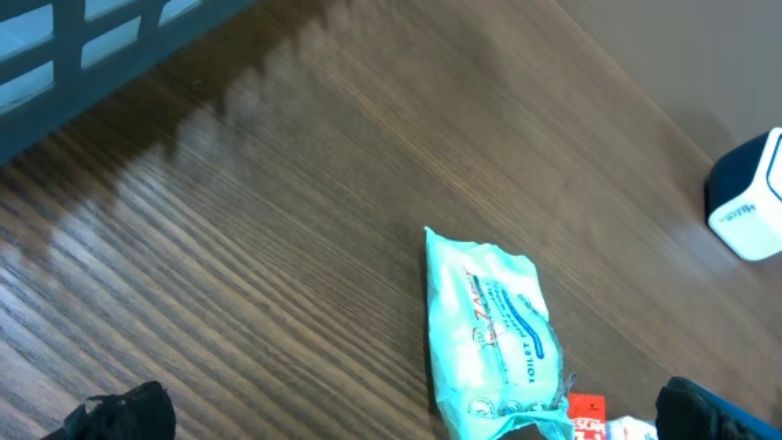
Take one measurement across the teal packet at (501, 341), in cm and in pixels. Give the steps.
True span ≈ 6.3 cm
Opposite edges: (430, 352), (552, 334)
Apparent span = √((552 - 430)² + (352 - 334)²) = 123 px
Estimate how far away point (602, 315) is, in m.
0.325
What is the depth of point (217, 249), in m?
0.197
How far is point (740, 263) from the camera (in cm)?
50.2
